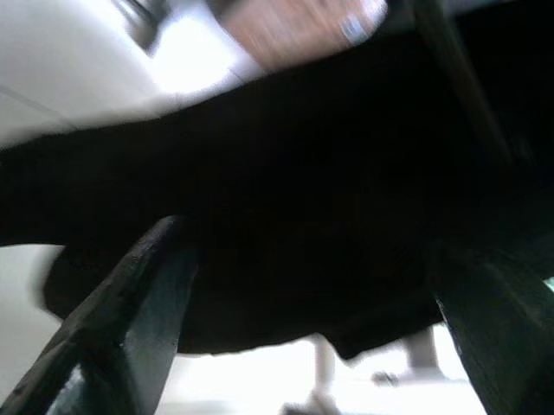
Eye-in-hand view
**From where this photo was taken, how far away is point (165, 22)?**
around 0.946 meters

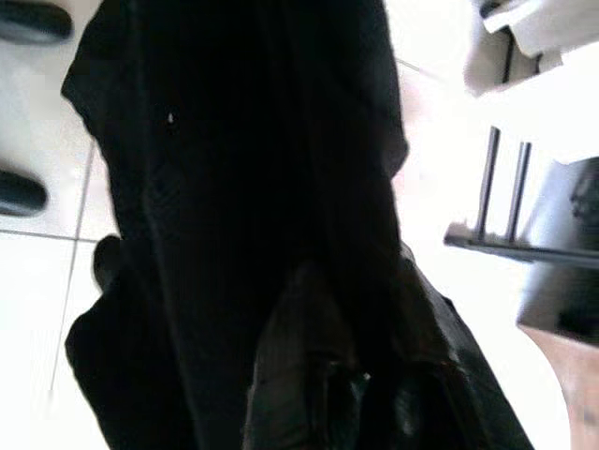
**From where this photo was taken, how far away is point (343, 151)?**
around 0.075 meters

